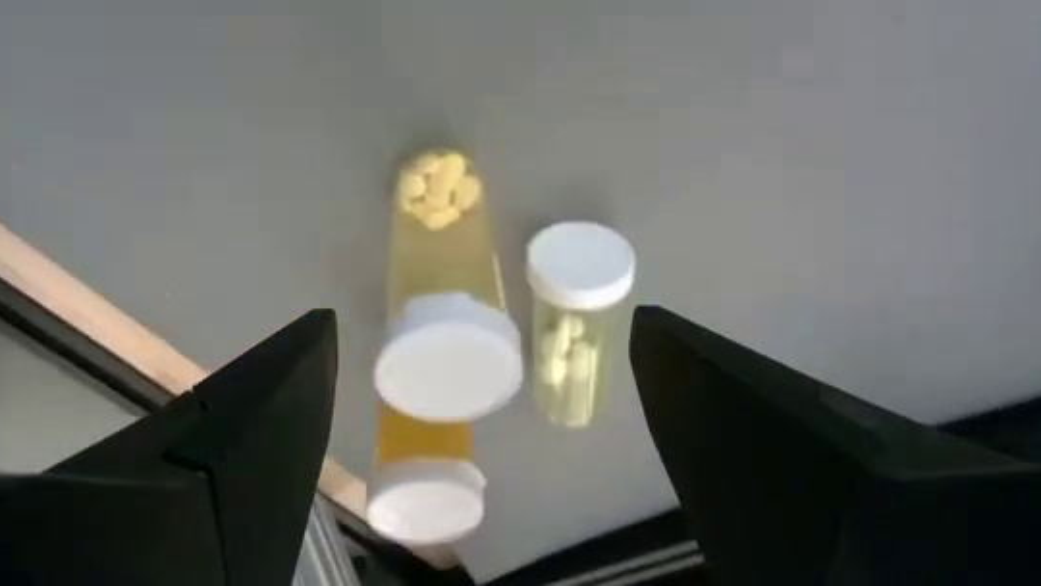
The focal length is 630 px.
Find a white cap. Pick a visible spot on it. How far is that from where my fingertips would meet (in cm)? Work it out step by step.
Where the fingertips would meet: at (498, 345), depth ≈ 10.9 cm
White cap: at (450, 367), depth ≈ 10.9 cm
Ahead = object depth − fingertip depth = 10.9 − 10.9 = 0.0 cm
Right of the fingertips ≈ -0.8 cm
Down from the fingertips ≈ 0.4 cm
Total distance = √(ahead² + right² + down²) = √(0.0² + (-0.8)² + 0.4²) = 0.9 cm
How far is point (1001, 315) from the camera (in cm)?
18.4
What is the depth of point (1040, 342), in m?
0.192
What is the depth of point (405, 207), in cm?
15.2
